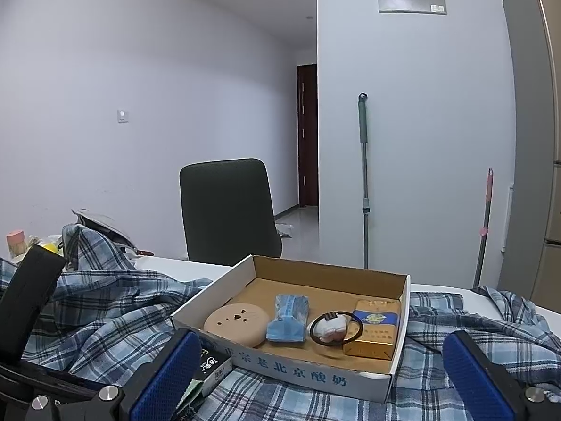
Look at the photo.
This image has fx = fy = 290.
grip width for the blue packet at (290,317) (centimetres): 3.7
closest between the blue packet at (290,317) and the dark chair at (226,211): blue packet
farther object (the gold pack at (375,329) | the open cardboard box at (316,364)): gold pack
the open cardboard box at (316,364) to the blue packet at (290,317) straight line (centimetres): 8.2
